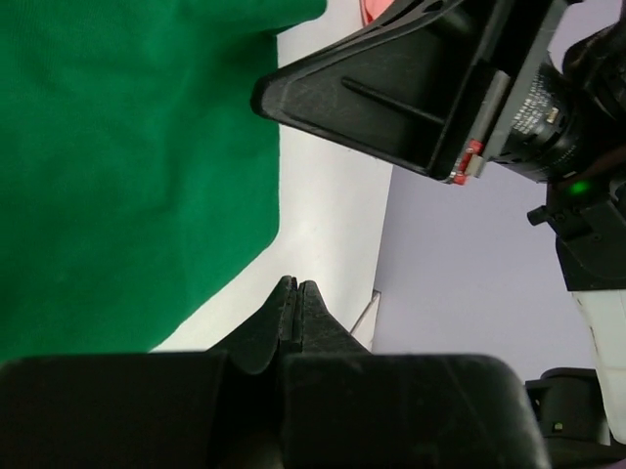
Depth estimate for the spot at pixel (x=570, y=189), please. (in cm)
21.9 cm
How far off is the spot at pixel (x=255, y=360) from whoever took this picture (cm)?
7.0 cm
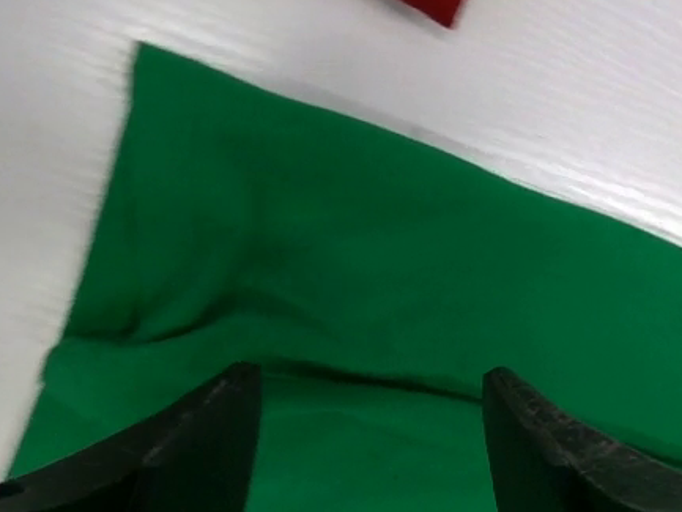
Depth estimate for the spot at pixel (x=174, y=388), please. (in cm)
21.3 cm
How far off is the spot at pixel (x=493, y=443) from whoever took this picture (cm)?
13.1 cm
